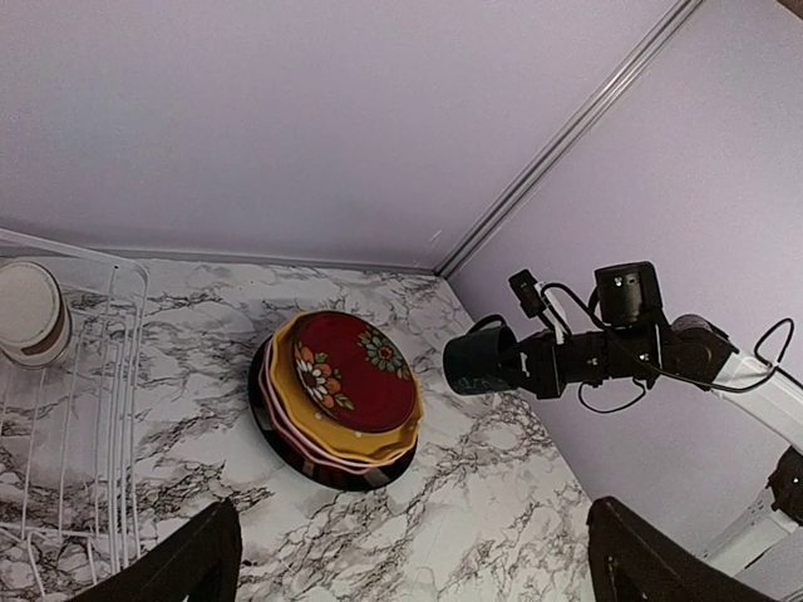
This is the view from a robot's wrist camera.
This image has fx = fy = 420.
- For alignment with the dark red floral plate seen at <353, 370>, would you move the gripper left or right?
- Left.
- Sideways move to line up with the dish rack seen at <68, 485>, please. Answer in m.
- Left: 0.288 meters.
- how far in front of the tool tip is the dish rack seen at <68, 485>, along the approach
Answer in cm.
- 10.8 centimeters.
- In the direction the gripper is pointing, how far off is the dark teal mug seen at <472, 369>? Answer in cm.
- 39.5 centimeters.
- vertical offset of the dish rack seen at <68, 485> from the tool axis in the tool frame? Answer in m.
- Down: 0.153 meters.
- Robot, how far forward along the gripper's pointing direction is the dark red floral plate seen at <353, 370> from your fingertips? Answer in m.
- 0.347 meters.
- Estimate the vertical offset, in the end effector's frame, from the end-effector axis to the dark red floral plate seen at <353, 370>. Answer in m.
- Down: 0.172 meters.
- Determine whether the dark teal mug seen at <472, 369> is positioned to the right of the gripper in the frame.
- Yes.
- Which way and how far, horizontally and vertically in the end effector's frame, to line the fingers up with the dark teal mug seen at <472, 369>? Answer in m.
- Right: 0.078 meters; down: 0.200 meters.
